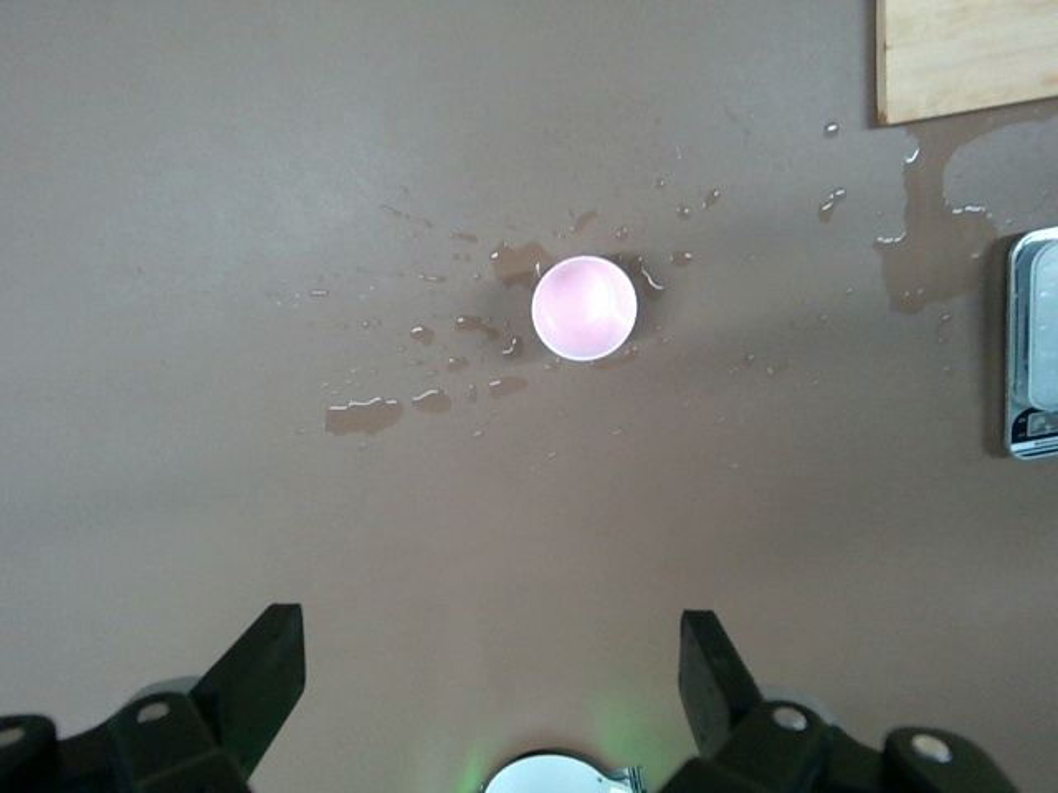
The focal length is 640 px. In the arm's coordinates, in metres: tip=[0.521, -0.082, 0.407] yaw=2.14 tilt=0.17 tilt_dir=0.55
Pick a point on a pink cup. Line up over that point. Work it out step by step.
Pink cup: pixel (586, 296)
Where the gripper would land: (523, 355)
Error right in the picture ~ 0.052 m
Error up in the picture ~ 0.056 m
Picture right, in the arm's axes = (cos(yaw), sin(yaw)) = (cos(2.14), sin(2.14)) = (-0.539, 0.842)
Picture up, in the arm's axes = (-sin(yaw), cos(yaw)) = (-0.842, -0.539)
Move = error right * picture right + error up * picture up = 0.052 * (-0.539, 0.842) + 0.056 * (-0.842, -0.539) = (-0.075, 0.014) m
New position = tip + move = (0.521, -0.082) + (-0.075, 0.014) = (0.446, -0.068) m
Length of the move = sqrt((-0.075)**2 + 0.014**2) = 0.076 m
Already lined up (within 0.02 m)? 0.076 >= 0.02, so no
